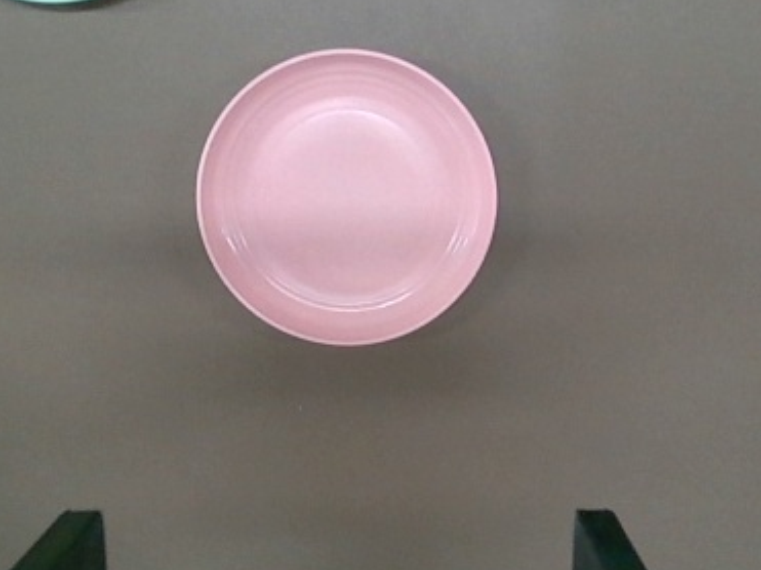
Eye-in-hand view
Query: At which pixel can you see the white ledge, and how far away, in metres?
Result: not visible
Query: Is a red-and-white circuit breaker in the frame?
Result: no
